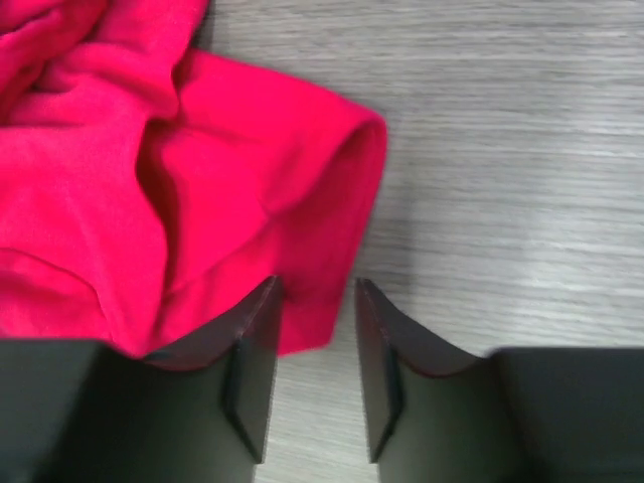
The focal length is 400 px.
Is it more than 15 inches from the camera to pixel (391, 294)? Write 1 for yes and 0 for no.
0
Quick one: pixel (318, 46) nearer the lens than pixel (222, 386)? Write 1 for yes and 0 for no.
0
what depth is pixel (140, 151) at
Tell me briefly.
5.7 inches.
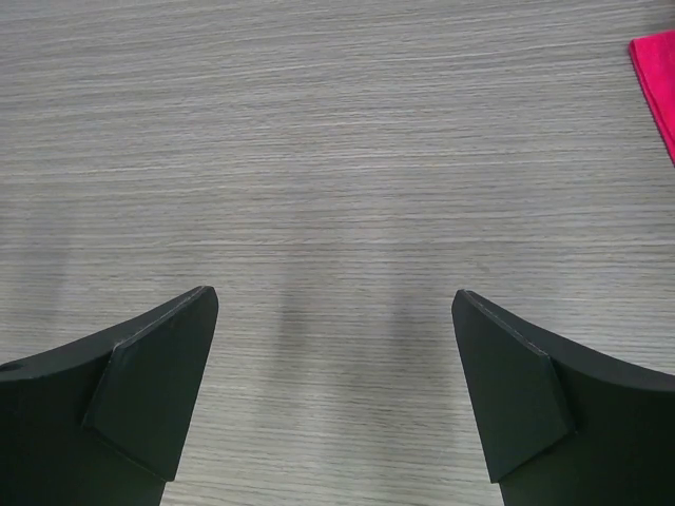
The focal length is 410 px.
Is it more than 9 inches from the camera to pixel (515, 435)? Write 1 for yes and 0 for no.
0
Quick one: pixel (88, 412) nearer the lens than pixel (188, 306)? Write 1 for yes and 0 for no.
1
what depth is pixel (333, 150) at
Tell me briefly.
9.9 inches.
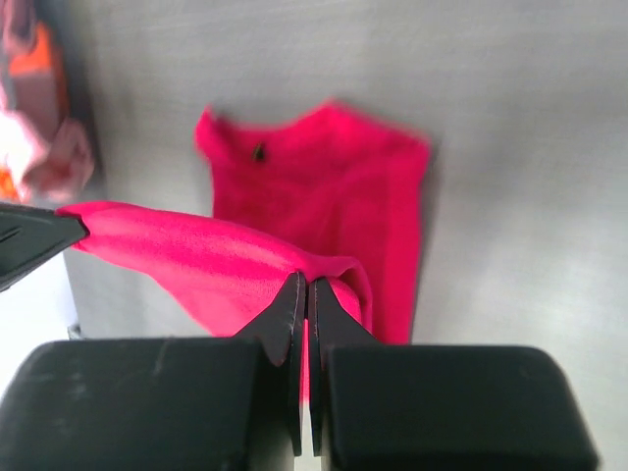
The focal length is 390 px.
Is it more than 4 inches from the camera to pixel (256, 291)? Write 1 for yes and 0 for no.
1
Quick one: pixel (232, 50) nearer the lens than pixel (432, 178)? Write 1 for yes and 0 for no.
0
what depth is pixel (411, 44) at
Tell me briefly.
8.2 inches.
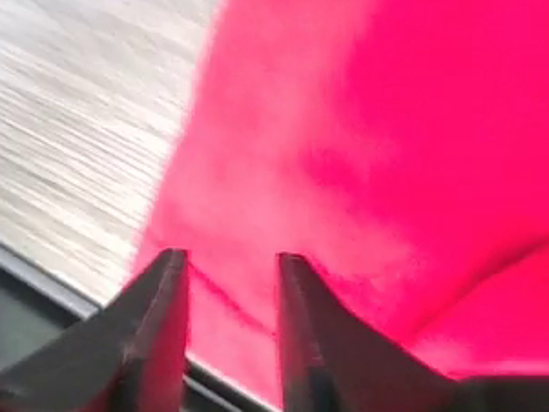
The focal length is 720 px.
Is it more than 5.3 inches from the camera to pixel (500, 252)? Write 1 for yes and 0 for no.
1
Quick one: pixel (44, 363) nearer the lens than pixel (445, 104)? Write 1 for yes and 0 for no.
1
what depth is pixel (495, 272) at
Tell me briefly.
7.2 inches.
